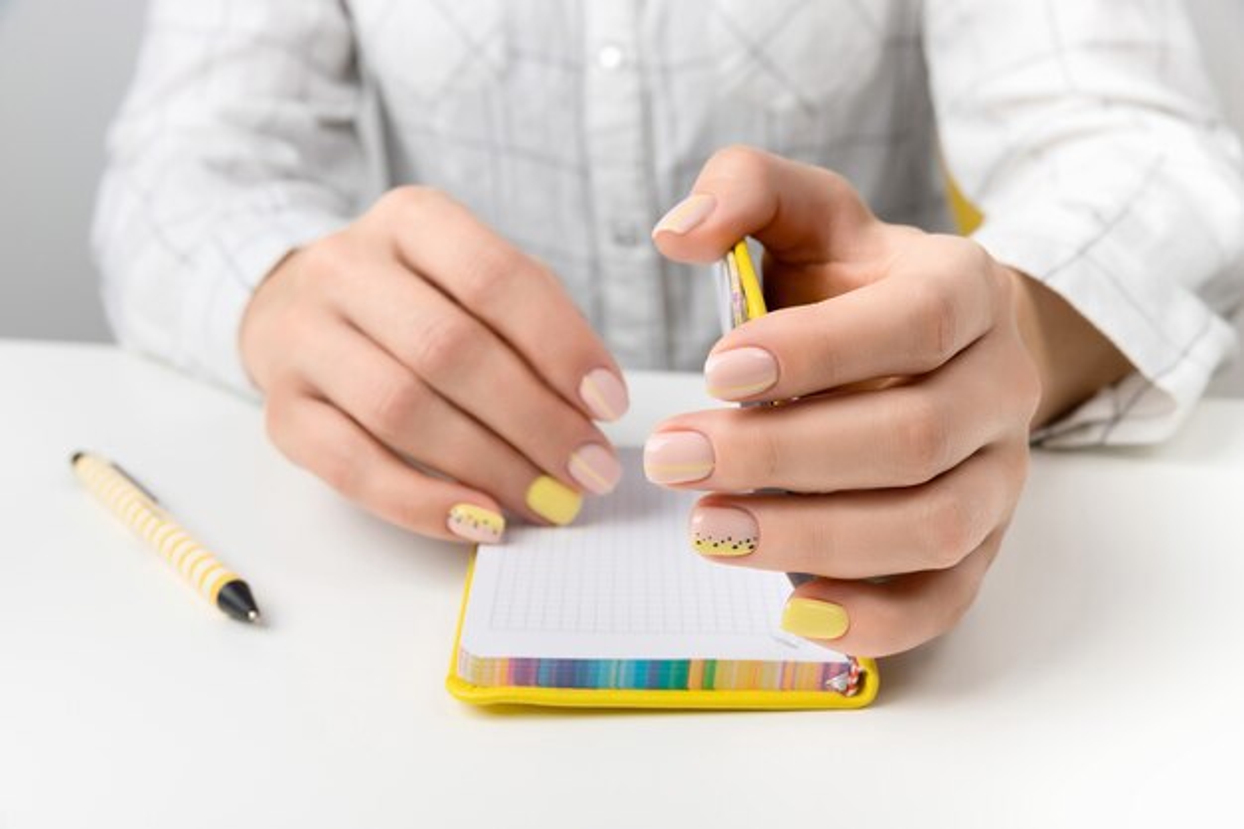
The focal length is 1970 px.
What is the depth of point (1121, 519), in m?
0.48
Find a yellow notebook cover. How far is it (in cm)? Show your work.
Position in the image: (636, 621)
Edge pixels: (466, 593), (875, 664)
Apparent size = √((875 - 466)² + (664 - 593)²) = 415 px
Actual size ≈ 8.6 cm
Distance from the camera = focal length × actual size / apparent size = 1970 × 8.6 / 415 = 40.8 cm
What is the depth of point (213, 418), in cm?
53.7
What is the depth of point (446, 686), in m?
0.40
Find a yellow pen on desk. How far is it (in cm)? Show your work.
Position in the image: (165, 535)
Edge pixels: (74, 454), (257, 621)
Apparent size = √((257 - 74)² + (621 - 454)²) = 248 px
Actual size ≈ 5.7 cm
Distance from the camera = focal length × actual size / apparent size = 1970 × 5.7 / 248 = 45.3 cm
